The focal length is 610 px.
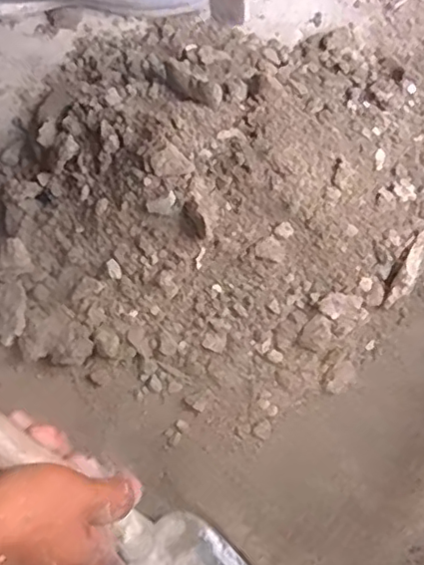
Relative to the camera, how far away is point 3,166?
0.554m

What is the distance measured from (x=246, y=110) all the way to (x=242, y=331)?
18.2cm

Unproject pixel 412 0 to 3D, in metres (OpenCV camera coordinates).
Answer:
(0.206, -0.290, 0.593)

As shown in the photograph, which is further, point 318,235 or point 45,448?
point 318,235

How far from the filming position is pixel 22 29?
59.4 cm

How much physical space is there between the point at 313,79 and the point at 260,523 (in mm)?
384

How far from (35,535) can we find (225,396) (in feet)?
0.661

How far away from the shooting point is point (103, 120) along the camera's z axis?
49.5cm

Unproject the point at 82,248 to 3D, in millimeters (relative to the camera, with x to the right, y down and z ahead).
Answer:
(-104, -28, 498)

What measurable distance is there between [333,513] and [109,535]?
0.185 meters

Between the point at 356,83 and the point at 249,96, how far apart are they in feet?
0.399

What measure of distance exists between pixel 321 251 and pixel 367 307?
6.1 centimetres

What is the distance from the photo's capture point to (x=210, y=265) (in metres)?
0.485

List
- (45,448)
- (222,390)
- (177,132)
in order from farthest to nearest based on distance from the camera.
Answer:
(222,390) > (177,132) > (45,448)

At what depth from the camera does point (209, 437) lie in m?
0.508

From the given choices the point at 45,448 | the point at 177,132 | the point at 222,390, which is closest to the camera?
the point at 45,448

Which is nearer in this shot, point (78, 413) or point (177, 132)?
point (177, 132)

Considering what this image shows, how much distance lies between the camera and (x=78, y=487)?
370 mm

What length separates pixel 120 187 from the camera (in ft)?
1.543

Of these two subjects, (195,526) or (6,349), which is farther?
(6,349)

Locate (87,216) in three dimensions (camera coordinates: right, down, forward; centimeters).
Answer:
(-9.9, -5.3, 48.9)

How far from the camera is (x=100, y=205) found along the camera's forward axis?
475mm

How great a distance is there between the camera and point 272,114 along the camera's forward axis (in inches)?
18.95
